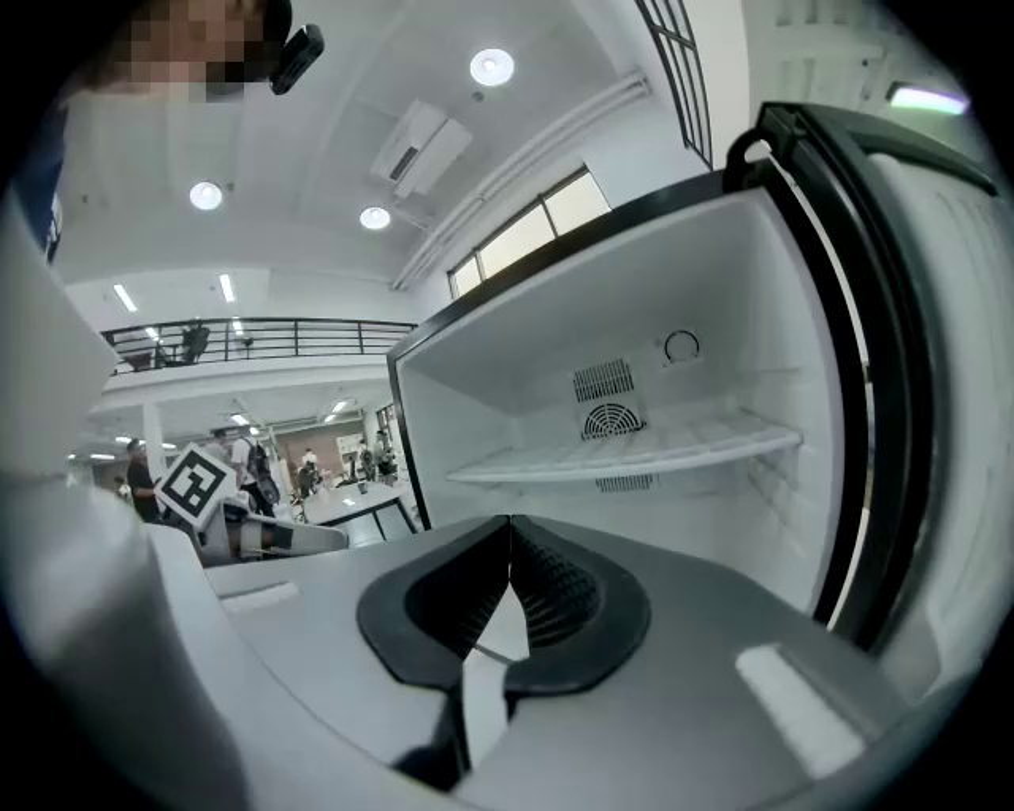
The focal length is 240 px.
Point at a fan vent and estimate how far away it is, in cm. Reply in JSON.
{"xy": [610, 420], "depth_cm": 33.4}
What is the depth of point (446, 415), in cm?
32.2
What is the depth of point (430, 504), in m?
0.27
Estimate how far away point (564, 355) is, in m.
0.36
